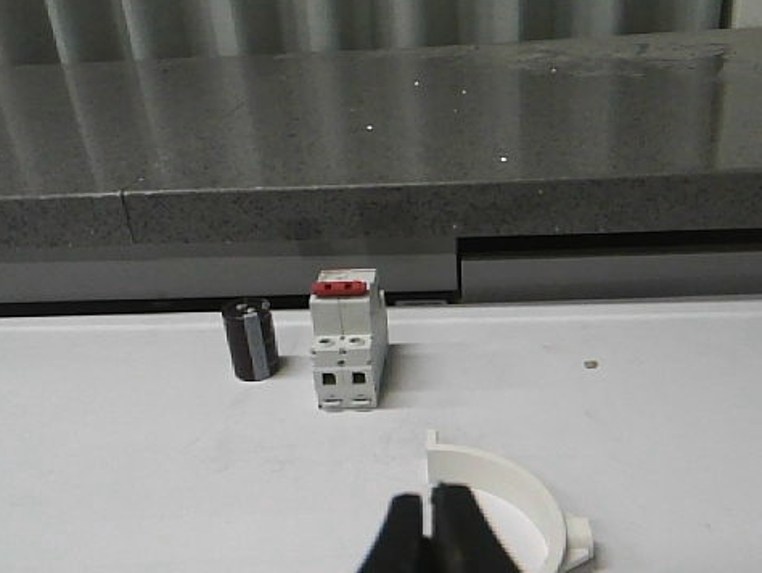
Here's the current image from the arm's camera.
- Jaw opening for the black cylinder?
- That'd be about 0.027 m.
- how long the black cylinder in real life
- I'd put the black cylinder at 0.052 m.
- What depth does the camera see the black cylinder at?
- Close to 0.488 m.
